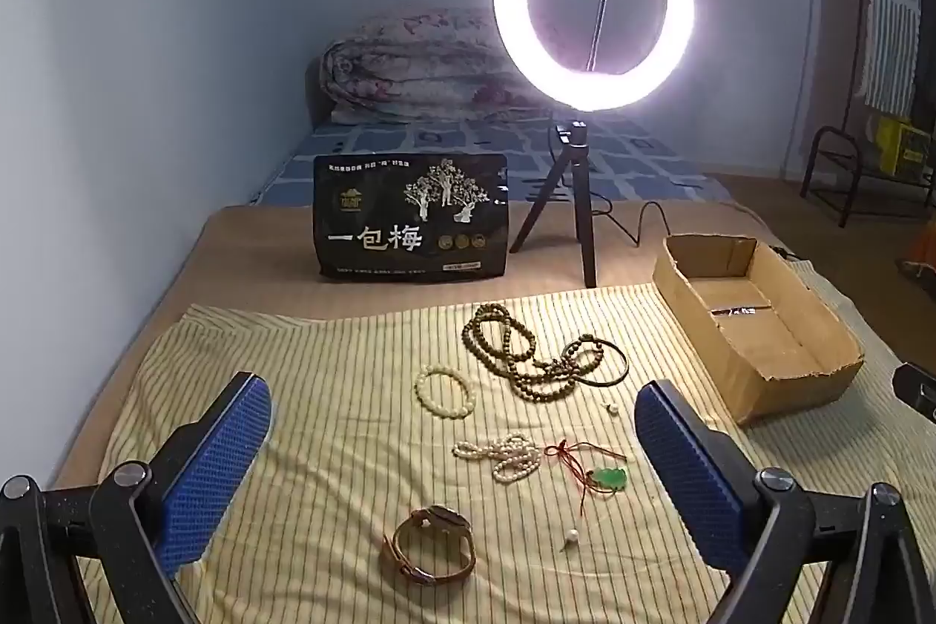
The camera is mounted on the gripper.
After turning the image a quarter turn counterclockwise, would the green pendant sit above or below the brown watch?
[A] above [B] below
[A]
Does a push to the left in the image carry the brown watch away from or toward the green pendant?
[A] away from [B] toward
[A]
